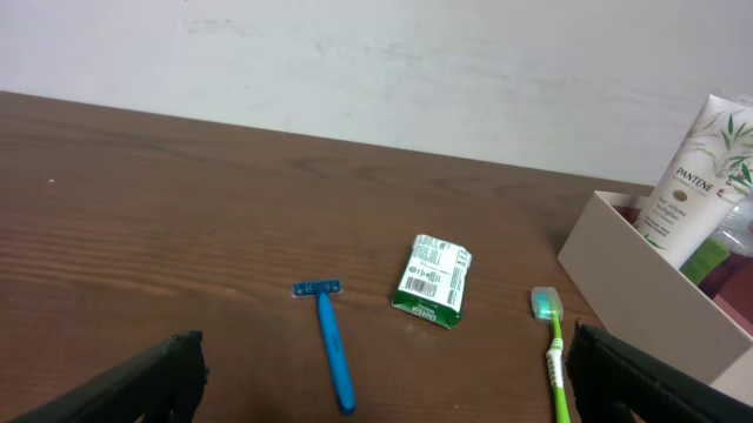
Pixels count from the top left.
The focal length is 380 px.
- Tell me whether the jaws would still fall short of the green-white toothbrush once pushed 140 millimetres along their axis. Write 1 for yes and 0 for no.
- 1
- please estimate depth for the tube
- approximately 300 millimetres
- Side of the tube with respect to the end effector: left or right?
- right
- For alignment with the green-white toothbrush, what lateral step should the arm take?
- right: 156 millimetres
